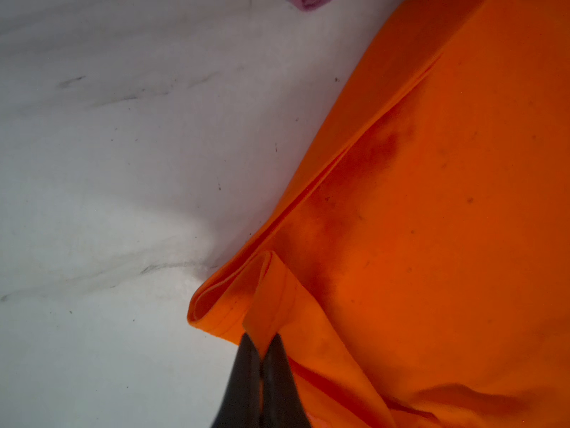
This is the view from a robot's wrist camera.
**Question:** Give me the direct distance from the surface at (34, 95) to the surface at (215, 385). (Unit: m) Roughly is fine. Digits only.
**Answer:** 0.20

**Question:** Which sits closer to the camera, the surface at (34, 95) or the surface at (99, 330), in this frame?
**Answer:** surface at (34, 95)

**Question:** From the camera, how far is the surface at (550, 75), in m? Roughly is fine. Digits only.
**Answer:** 0.12

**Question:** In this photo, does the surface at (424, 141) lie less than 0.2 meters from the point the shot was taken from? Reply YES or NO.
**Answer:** YES

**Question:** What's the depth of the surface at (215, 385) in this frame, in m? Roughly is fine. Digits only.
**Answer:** 0.16

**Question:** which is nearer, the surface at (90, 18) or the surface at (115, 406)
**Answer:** surface at (90, 18)

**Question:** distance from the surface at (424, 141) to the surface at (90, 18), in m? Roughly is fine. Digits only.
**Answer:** 0.18

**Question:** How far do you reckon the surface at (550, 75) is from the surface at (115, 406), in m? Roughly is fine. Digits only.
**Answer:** 0.31

